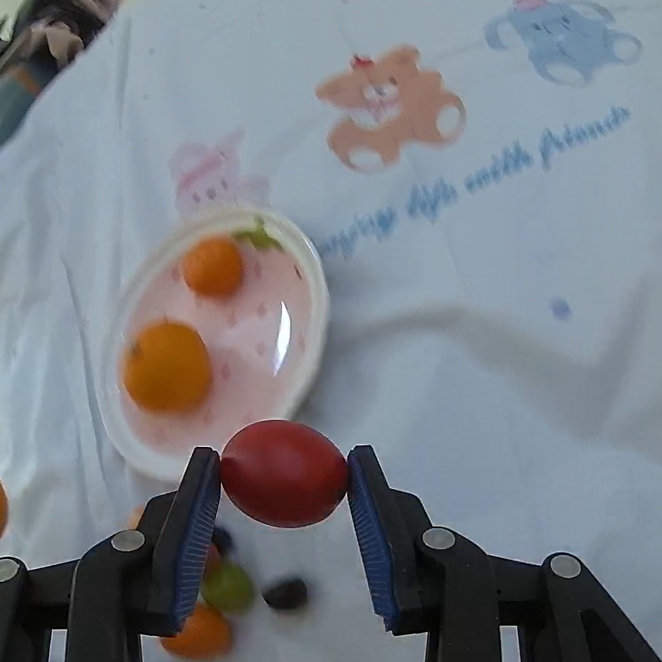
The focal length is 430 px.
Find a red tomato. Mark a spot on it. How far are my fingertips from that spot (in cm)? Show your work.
Where the fingertips would meet: pixel (287, 468), depth ≈ 12.9 cm
Red tomato: pixel (283, 473), depth ≈ 10.9 cm
Forward = object depth − fingertip depth = 10.9 − 12.9 = -2.0 cm
Right of the fingertips ≈ -0.1 cm
Down from the fingertips ≈ -0.5 cm
Straight-line distance = √(forward² + right² + down²) = √((-2.0)² + (-0.1)² + (-0.5)²) = 2.1 cm
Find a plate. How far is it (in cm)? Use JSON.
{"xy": [263, 337], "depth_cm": 28.5}
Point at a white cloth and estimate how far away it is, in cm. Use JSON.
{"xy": [594, 340], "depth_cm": 16.6}
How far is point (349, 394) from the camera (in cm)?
23.5
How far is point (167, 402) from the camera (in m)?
0.268
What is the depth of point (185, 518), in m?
0.087
